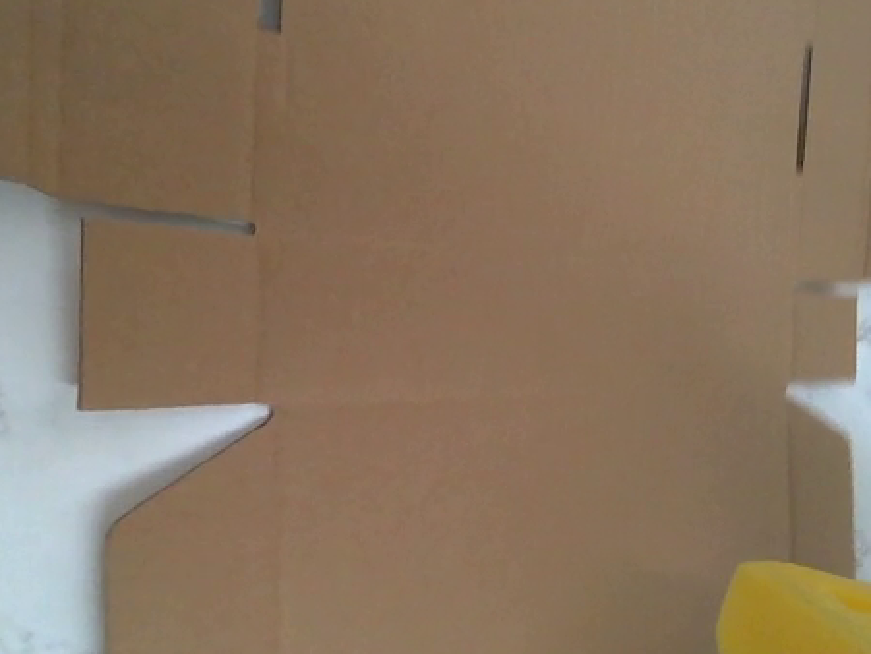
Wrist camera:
> Give the straight-line distance between the paper box near <510, 285> and the tool tip. [centimeters]
17.7 cm
